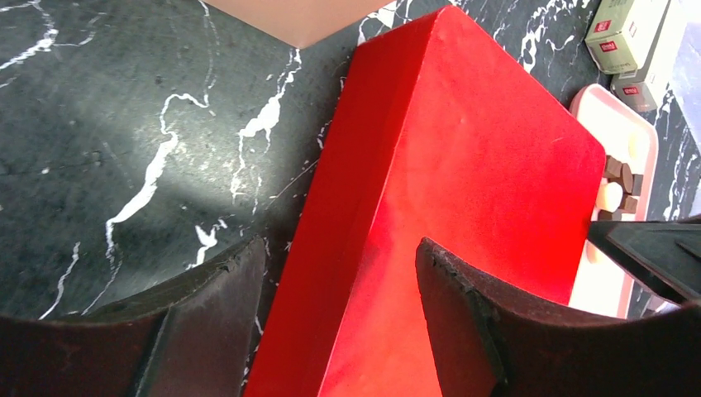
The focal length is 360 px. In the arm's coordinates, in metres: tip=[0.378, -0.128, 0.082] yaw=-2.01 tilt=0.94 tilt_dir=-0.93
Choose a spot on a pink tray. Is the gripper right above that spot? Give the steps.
Pink tray: at (607, 117)
Going straight down, the gripper lands at: (277, 224)
Gap right in the image ~ 0.385 m
Gap up in the image ~ 0.093 m
Image right, in the arm's axes = (cos(yaw), sin(yaw)) = (cos(-2.01), sin(-2.01)) = (-0.425, -0.905)
Image up, in the arm's axes = (-sin(yaw), cos(yaw)) = (0.905, -0.425)
Move = gap right * image right + gap up * image up = 0.385 * (-0.425, -0.905) + 0.093 * (0.905, -0.425) = (-0.079, -0.388) m
Goal = tip + move = (0.378, -0.128) + (-0.079, -0.388) = (0.299, -0.516) m
Length of the move = sqrt((-0.079)**2 + (-0.388)**2) = 0.396 m
Lined up (within 0.02 m)? 0.396 >= 0.02, so no
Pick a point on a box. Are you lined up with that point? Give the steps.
Box: at (627, 20)
Going straight down, the gripper lands at: (277, 224)
Gap right in the image ~ 0.335 m
Gap up in the image ~ 0.175 m
Image right, in the arm's axes = (cos(yaw), sin(yaw)) = (cos(-2.01), sin(-2.01)) = (-0.425, -0.905)
Image up, in the arm's axes = (-sin(yaw), cos(yaw)) = (0.905, -0.425)
Move = gap right * image right + gap up * image up = 0.335 * (-0.425, -0.905) + 0.175 * (0.905, -0.425) = (0.016, -0.378) m
Goal = tip + move = (0.378, -0.128) + (0.016, -0.378) = (0.394, -0.506) m
Length of the move = sqrt(0.016**2 + (-0.378)**2) = 0.378 m
Lined up (within 0.02 m)? 0.378 >= 0.02, so no
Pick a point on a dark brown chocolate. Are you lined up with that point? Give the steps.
Dark brown chocolate: at (629, 203)
Going straight down, the gripper lands at: (277, 224)
Gap right in the image ~ 0.441 m
Gap up in the image ~ -0.004 m
Image right, in the arm's axes = (cos(yaw), sin(yaw)) = (cos(-2.01), sin(-2.01)) = (-0.425, -0.905)
Image up, in the arm's axes = (-sin(yaw), cos(yaw)) = (0.905, -0.425)
Move = gap right * image right + gap up * image up = 0.441 * (-0.425, -0.905) + (-0.004) * (0.905, -0.425) = (-0.191, -0.397) m
Goal = tip + move = (0.378, -0.128) + (-0.191, -0.397) = (0.187, -0.525) m
Length of the move = sqrt((-0.191)**2 + (-0.397)**2) = 0.441 m
Lined up (within 0.02 m)? 0.441 >= 0.02, so no
